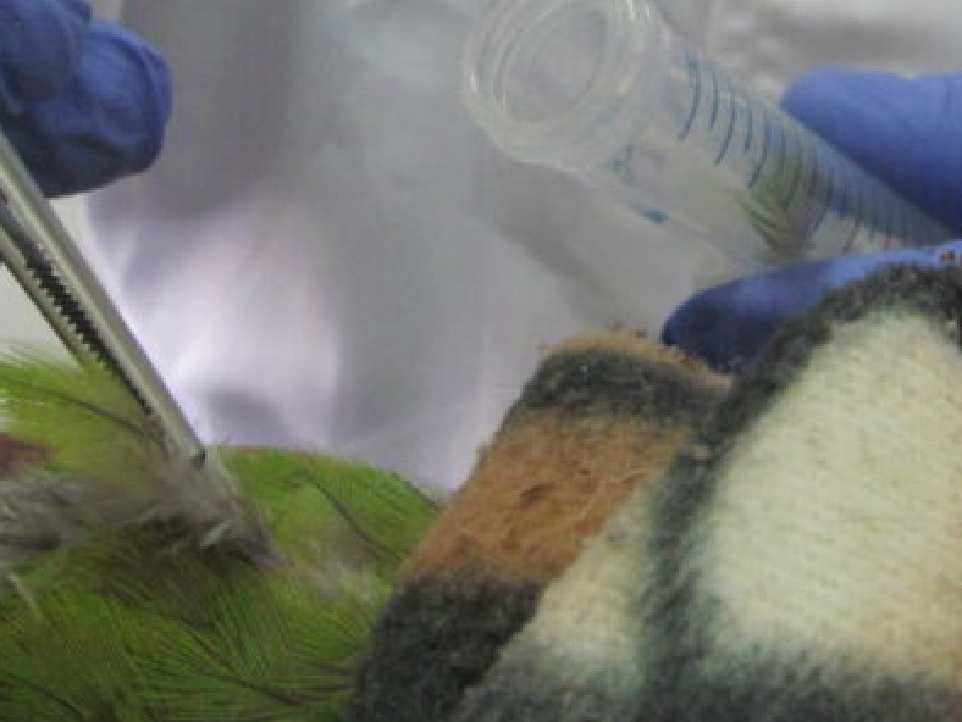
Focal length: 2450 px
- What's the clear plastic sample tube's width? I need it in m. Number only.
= 0.022
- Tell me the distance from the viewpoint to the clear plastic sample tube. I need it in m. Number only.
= 0.332
